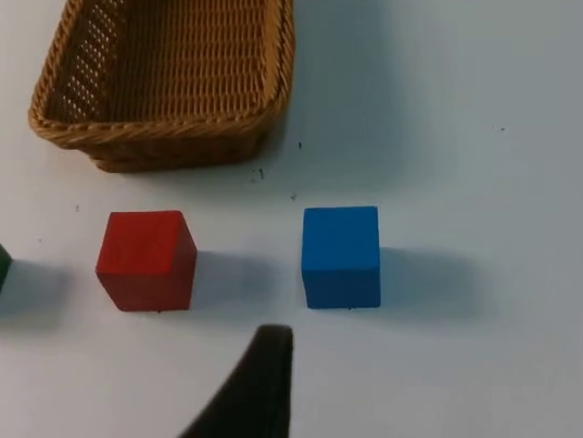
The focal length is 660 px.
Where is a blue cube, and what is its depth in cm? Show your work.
Location: (342, 255)
Edge pixels: (340, 207), (340, 308)
Size in the image = 308 − 207 = 101 px
Physical size ≈ 6.9 cm
Distance = focal length × physical size / size in the image = 660 × 6.9 / 101 = 45.1 cm
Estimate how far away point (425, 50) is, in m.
0.606
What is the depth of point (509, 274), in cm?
45.6
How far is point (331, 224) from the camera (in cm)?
43.1
